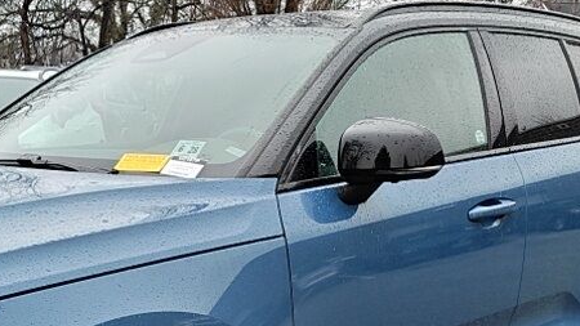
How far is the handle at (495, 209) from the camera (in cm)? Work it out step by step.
Opposite edges: (467, 217), (517, 204)
Real size ≈ 14.8 cm
Size in pixels = √((517 − 467)² + (217 − 204)²) = 52 px
Focal length ≈ 950 px
Depth = focal length × real size / size in pixels = 950 × 14.8 / 52 = 270.4 cm
